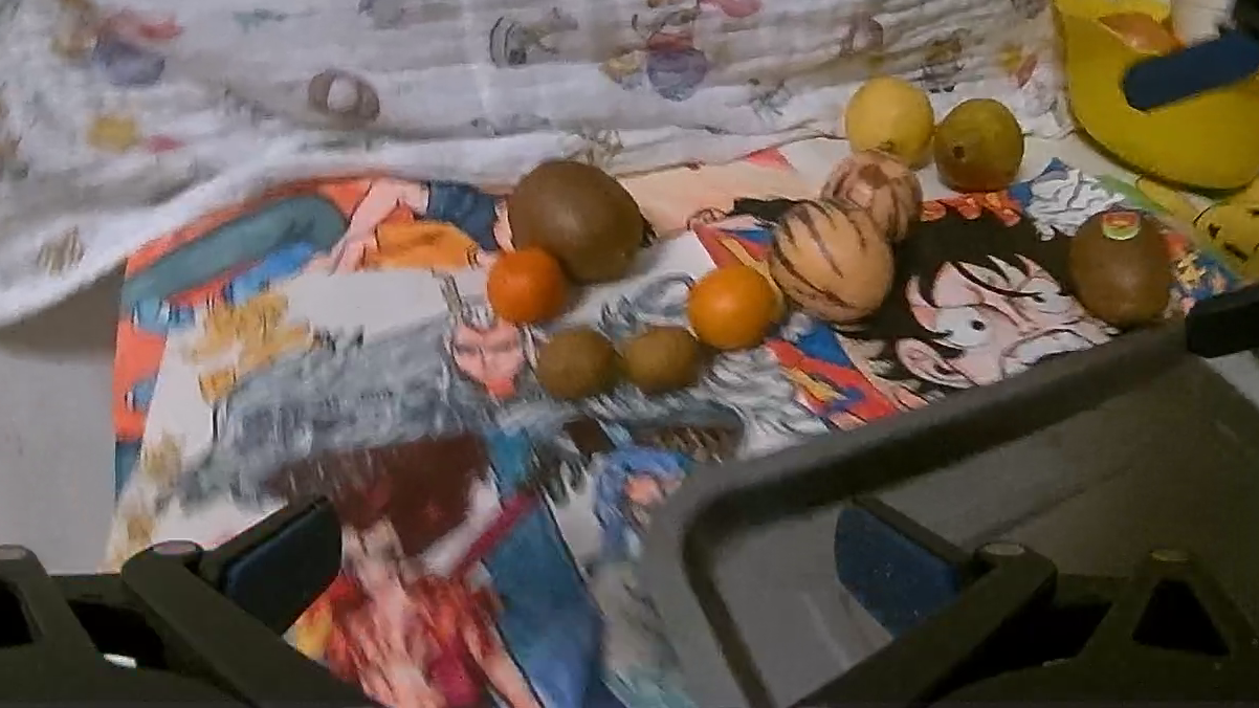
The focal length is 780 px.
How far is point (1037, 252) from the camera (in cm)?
36.5
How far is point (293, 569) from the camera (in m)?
0.109
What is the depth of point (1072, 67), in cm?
46.5
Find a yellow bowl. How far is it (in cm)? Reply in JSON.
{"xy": [1212, 142], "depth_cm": 38.0}
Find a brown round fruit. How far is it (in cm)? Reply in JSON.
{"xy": [829, 261], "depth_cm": 30.0}
